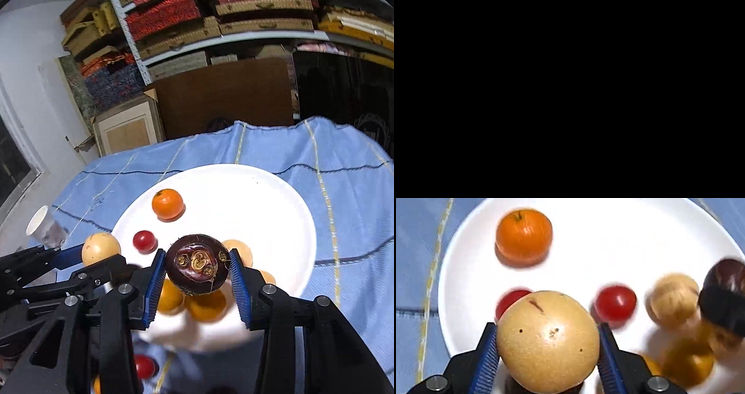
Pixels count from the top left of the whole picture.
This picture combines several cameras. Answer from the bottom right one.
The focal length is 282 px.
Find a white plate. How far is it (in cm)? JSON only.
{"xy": [665, 207], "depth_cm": 26.3}
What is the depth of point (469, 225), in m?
0.217
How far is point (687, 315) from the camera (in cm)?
18.0
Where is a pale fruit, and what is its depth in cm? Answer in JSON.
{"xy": [673, 299], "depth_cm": 18.4}
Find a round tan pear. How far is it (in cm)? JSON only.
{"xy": [549, 342], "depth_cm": 9.7}
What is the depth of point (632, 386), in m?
0.078
